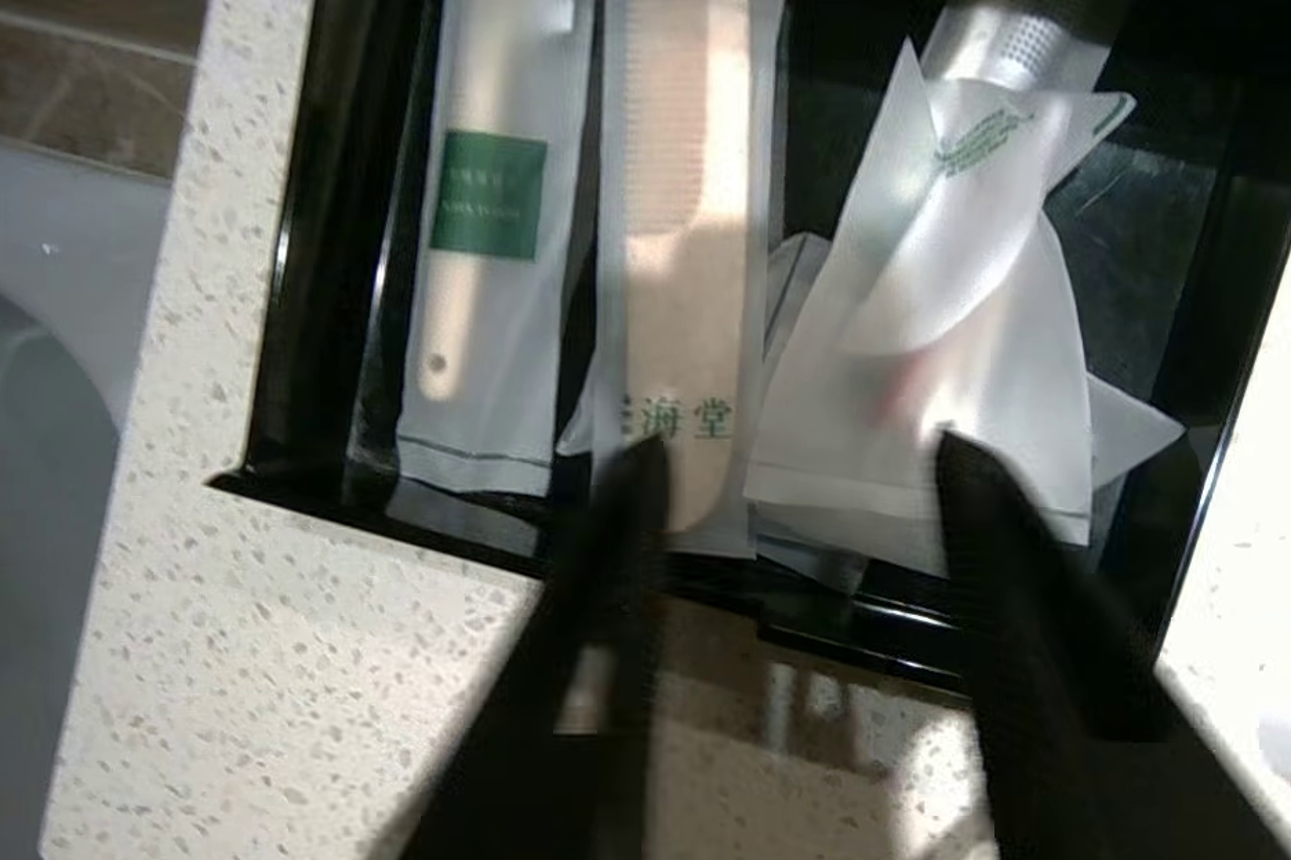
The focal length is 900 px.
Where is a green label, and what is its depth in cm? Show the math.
Position in the image: (487, 197)
Opposite edges: (481, 254), (496, 135)
Apparent size = sqrt((496 - 481)**2 + (254 - 135)**2) = 120 px
Physical size ~ 2.8 cm
Distance from the camera = focal length * physical size / apparent size = 900 * 2.8 / 120 = 21.0 cm
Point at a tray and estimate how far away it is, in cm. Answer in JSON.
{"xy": [317, 276], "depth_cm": 21.6}
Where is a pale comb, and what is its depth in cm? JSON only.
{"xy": [680, 276], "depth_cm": 19.9}
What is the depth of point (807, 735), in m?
0.236
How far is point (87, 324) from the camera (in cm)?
52.0
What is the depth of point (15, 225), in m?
0.517
